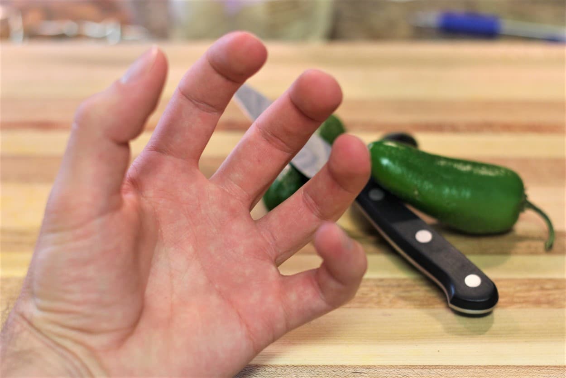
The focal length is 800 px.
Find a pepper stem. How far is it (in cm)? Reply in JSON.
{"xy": [548, 223], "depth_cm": 40.5}
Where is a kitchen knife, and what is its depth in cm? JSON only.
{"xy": [398, 228], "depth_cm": 38.4}
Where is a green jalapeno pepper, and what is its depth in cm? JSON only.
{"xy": [454, 188], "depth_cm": 38.7}
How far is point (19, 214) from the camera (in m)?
0.43
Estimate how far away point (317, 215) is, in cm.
33.8
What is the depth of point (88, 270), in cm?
29.8
